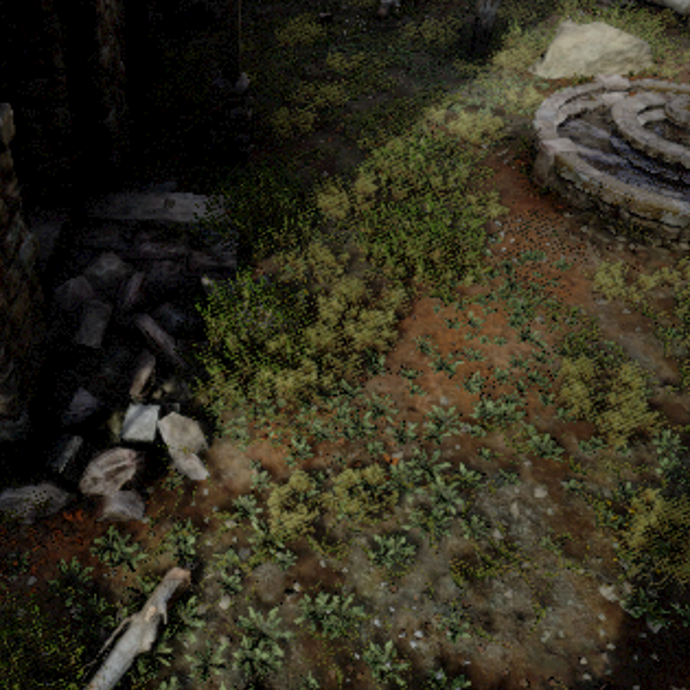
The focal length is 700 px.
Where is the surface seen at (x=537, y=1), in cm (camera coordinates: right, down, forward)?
(448, -827, 1712)

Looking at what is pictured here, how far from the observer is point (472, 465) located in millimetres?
7433

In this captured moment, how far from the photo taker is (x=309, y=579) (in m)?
6.43

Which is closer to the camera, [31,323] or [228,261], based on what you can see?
[31,323]

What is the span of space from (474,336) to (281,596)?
384cm

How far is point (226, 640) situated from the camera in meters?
5.96

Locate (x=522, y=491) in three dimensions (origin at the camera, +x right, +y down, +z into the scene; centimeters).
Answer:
(158, 134, 729)

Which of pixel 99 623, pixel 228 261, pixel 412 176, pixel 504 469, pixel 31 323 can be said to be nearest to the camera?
pixel 99 623

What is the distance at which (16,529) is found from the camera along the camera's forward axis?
6330 mm

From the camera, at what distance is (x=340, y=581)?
21.2 ft

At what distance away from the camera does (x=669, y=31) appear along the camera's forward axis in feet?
53.0

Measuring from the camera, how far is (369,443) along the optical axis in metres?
7.39

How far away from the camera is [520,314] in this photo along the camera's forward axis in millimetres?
8906

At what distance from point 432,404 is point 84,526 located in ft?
12.4

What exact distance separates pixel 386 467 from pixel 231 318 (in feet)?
7.86

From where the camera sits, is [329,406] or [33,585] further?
[329,406]

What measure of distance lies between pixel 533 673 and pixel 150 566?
3196 mm

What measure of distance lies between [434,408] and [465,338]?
1175 millimetres

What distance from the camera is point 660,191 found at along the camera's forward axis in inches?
414

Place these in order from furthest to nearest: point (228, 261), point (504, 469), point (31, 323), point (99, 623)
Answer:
1. point (228, 261)
2. point (504, 469)
3. point (31, 323)
4. point (99, 623)

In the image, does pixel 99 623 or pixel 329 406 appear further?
pixel 329 406

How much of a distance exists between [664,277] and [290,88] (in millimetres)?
7501

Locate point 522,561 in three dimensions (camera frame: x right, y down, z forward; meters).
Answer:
(1.45, 1.84, 6.79)
